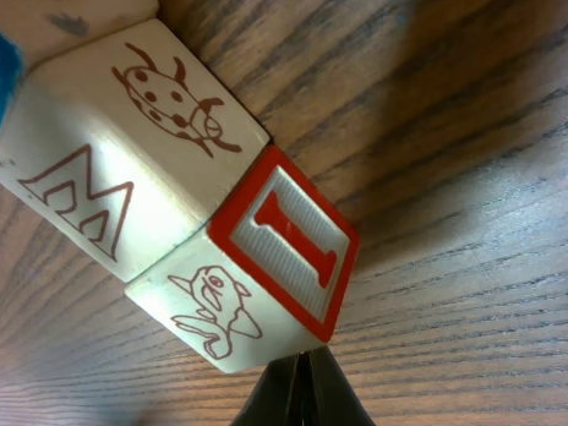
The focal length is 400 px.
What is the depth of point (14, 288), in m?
0.161
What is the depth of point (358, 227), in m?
0.089
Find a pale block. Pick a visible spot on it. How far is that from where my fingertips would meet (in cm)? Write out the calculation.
Where the fingertips would meet: pixel (300, 361), depth ≈ 9.5 cm
Pale block: pixel (131, 142), depth ≈ 6.1 cm
Ahead = object depth - fingertip depth = 6.1 - 9.5 = -3.4 cm
Right of the fingertips ≈ -2.6 cm
Down from the fingertips ≈ -4.6 cm
Distance = √(ahead² + right² + down²) = √((-3.4)² + (-2.6)² + (-4.6)²) = 6.3 cm
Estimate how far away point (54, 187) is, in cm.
6.6
